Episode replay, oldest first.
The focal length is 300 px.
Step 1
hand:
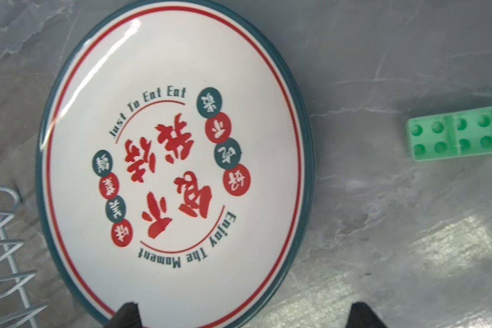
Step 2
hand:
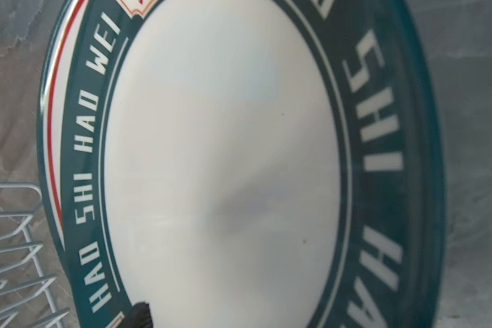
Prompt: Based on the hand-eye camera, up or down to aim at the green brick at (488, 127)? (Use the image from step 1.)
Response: Up

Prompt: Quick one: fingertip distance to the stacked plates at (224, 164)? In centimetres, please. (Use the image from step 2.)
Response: About 6.0 cm

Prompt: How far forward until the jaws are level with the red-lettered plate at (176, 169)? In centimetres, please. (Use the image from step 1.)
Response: About 10.8 cm

